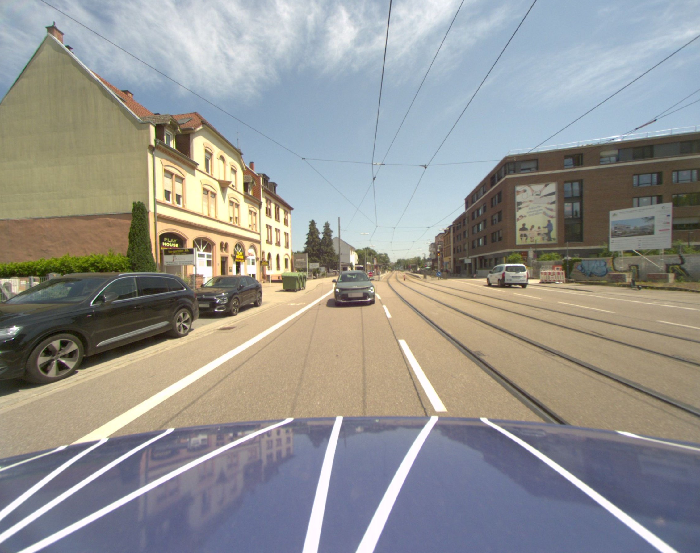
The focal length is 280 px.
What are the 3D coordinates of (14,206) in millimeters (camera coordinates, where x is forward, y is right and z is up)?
(16839, -21110, 4381)

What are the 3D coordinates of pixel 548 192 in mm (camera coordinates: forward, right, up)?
(39711, 27065, 11491)

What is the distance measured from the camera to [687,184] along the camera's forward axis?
3612 cm

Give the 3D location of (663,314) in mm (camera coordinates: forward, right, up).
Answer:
(9367, 9974, -1204)

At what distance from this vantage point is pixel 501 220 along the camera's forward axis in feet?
144

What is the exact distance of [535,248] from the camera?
1583 inches

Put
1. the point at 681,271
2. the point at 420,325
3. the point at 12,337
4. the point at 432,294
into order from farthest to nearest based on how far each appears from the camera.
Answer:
1. the point at 681,271
2. the point at 432,294
3. the point at 420,325
4. the point at 12,337

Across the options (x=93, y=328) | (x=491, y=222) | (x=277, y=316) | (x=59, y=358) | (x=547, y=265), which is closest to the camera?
(x=59, y=358)

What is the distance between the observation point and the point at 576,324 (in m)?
7.81

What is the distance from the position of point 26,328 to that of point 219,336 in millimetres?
4302

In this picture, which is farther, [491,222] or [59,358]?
[491,222]

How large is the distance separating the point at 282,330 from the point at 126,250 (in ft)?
46.0

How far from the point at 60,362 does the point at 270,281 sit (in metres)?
29.9

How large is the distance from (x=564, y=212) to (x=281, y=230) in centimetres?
3875

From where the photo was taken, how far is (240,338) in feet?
24.5

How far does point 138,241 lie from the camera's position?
1498 cm

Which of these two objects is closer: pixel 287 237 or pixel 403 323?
pixel 403 323

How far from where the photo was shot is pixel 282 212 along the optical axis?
3955 cm

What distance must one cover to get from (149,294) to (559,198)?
157ft

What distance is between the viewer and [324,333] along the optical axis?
7648mm

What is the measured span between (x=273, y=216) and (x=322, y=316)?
2852 cm

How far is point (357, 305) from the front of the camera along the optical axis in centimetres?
1261

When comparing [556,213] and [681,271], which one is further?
[556,213]
